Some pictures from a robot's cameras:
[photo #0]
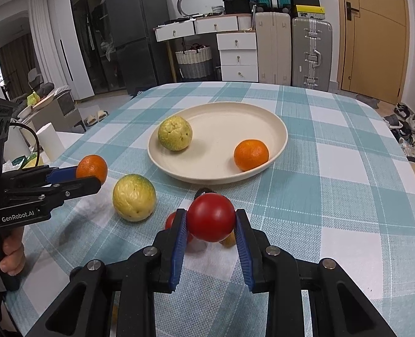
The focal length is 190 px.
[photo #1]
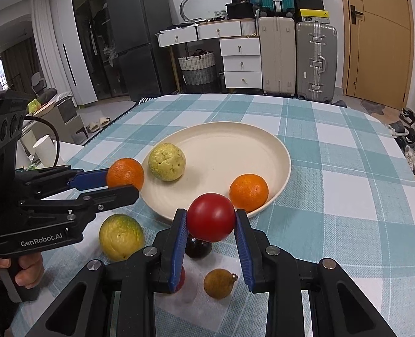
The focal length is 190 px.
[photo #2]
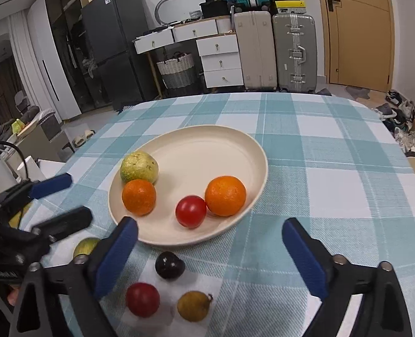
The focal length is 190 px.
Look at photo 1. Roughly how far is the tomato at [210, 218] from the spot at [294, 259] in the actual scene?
About 2.1 in.
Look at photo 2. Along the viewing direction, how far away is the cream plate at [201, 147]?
It's roughly 10.9 in from the lens.
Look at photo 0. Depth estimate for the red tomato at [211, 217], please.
4.2 in.
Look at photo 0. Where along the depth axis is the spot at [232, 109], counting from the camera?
Somewhere near 12.7 in.
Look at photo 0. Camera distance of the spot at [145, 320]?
I'd estimate 1.6 in.
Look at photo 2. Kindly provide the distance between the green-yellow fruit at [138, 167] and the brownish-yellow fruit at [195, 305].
Approximately 6.2 in.
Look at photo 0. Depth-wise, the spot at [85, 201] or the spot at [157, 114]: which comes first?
Looks like the spot at [85, 201].
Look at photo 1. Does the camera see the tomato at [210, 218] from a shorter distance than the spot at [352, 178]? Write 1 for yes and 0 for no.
1
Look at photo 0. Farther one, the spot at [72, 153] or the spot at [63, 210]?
It's the spot at [72, 153].
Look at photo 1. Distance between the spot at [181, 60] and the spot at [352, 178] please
Around 68.8 in, point to point.
